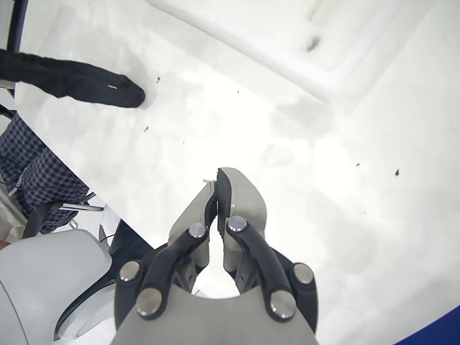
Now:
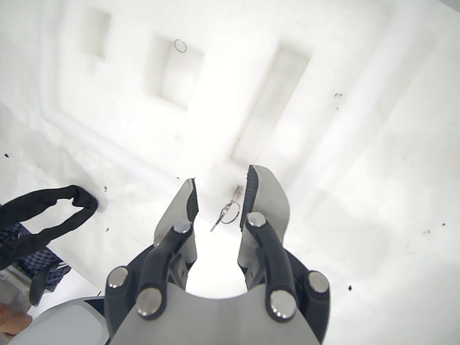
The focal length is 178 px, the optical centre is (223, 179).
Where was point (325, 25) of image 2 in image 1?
out of view
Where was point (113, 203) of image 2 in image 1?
[162, 96]
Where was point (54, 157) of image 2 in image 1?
[110, 51]
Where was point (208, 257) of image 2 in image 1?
[252, 152]
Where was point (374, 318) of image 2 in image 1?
[416, 220]
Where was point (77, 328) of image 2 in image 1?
[77, 251]
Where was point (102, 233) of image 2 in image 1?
[139, 134]
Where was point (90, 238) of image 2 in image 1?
[122, 143]
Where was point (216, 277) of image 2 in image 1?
[256, 176]
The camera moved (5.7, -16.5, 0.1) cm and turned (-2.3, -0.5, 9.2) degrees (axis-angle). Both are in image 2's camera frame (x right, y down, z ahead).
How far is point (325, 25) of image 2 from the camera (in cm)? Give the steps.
Same point in image 1: out of view, so can't triangulate
Depth by eye ≈ 11.0 cm
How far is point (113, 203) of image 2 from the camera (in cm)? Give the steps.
Same point in image 1: (162, 96)
Lens distortion: small
Without the rotation = (162, 96) rotated by (2.3, 0.5, -9.2) degrees = (149, 98)
Shift in y = 98 − 203 = -105 px
Pixels from centre = 98 − 179 = -81 px
Depth = (focal length × move down − pixels from centre × move ahead) ÷ shift = (178 × (-16.5) − (-81) × 0.1) ÷ (-105) = (-2937 − (-8.1)) ÷ (-105) = -2928.9 ÷ (-105) = 27.9 cm
